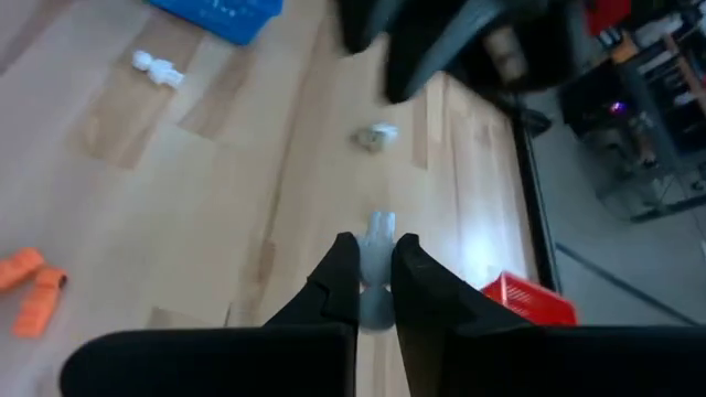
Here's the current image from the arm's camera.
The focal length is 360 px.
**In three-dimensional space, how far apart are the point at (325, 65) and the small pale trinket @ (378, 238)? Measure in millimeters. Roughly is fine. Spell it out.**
Three hundred twenty-six millimetres.

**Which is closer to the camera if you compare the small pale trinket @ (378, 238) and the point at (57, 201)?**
The small pale trinket @ (378, 238).

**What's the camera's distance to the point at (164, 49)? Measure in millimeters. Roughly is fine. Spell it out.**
Two hundred ninety-one millimetres.

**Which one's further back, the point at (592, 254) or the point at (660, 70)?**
The point at (660, 70).

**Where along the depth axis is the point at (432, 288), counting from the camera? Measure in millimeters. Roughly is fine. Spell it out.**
Seventy-four millimetres.

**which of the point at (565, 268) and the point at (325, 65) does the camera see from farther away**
The point at (565, 268).

